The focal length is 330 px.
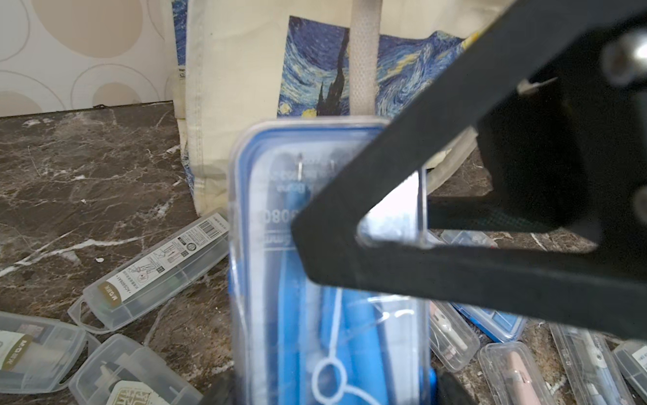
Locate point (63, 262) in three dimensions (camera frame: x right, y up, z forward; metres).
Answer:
(-0.220, -0.048, 0.285)

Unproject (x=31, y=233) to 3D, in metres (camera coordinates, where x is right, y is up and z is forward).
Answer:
(-0.257, -0.026, 0.297)

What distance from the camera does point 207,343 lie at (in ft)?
0.86

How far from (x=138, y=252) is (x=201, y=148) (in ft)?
0.38

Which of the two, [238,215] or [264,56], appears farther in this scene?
[264,56]

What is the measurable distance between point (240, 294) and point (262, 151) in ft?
0.11

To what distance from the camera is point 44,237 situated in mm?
297

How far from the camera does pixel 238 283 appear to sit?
0.260 feet

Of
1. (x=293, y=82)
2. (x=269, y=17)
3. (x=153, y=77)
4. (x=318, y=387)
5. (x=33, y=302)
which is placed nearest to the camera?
(x=318, y=387)

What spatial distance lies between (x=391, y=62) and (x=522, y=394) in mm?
269

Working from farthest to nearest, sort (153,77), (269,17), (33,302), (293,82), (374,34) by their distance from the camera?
(153,77) → (33,302) → (293,82) → (269,17) → (374,34)

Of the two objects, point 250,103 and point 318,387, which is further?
point 250,103

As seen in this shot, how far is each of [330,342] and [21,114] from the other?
0.52 metres

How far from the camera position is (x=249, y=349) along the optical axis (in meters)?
0.08

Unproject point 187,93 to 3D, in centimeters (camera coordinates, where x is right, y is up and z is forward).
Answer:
(-8.9, 6.7, 21.8)

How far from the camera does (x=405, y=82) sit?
0.28 m

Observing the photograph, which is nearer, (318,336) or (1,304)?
(318,336)

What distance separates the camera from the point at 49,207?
1.041ft

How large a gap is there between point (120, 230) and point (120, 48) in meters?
0.24

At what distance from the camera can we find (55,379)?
0.22 metres

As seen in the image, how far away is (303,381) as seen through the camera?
0.08 m

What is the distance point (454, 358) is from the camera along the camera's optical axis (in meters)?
0.27

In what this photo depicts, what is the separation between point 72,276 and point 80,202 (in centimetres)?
7.9
